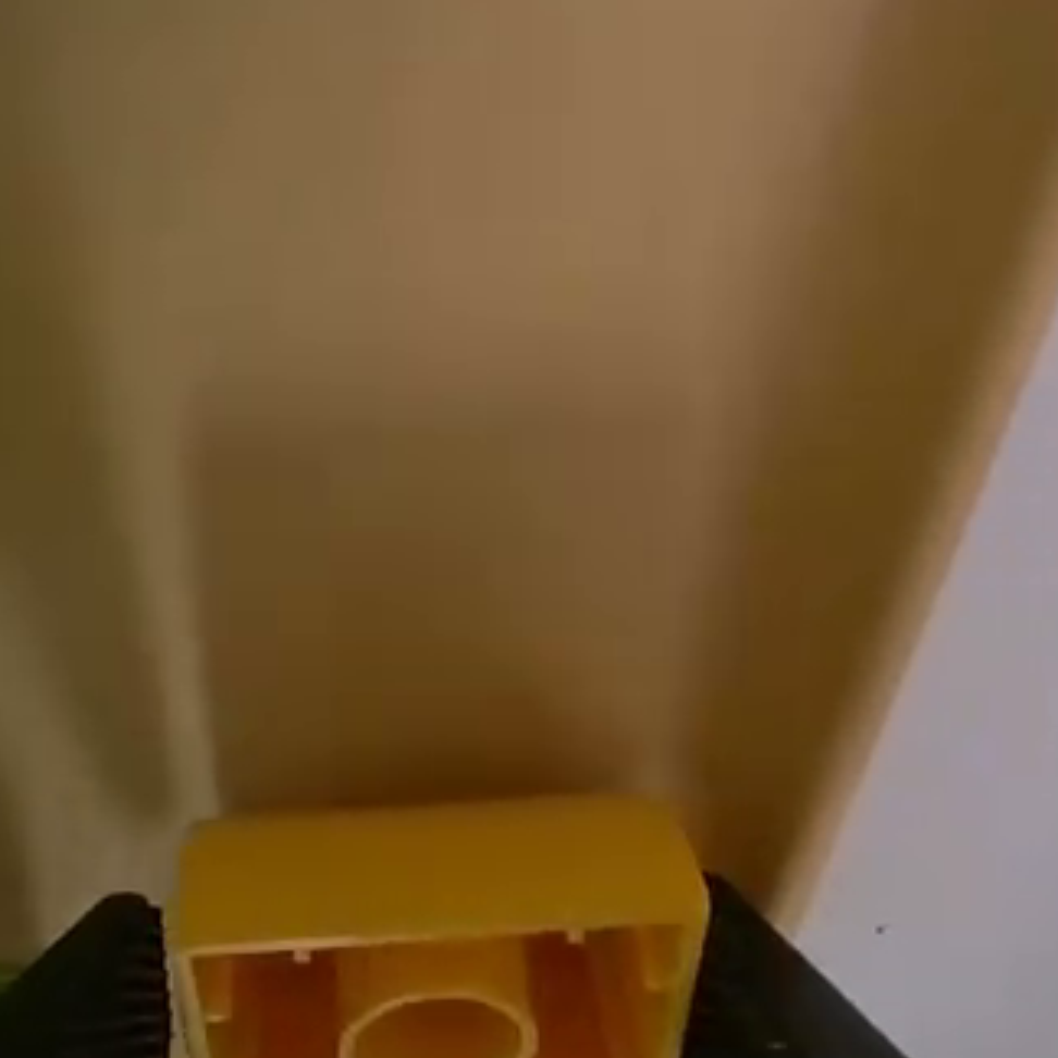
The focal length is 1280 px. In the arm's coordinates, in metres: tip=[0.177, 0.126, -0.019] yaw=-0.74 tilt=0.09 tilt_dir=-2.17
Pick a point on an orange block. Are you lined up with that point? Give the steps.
Orange block: at (445, 883)
Spot straight below the gripper: (416, 955)
Gap right in the image: about 0.001 m
Gap up in the image: about 0.020 m
Image right, in the arm's axes = (cos(yaw), sin(yaw)) = (cos(-0.74), sin(-0.74)) = (0.738, -0.674)
Image up, in the arm's axes = (-sin(yaw), cos(yaw)) = (0.674, 0.738)
Move = gap right * image right + gap up * image up = 0.001 * (0.738, -0.674) + 0.020 * (0.674, 0.738) = (0.014, 0.014) m
Target = tip + move = (0.177, 0.126) + (0.014, 0.014) = (0.191, 0.140) m
Distance to move = sqrt(0.014^2 + 0.014^2) = 0.01980 m
Lined up (within 0.02 m)? 0.01980 < 0.02, so yes
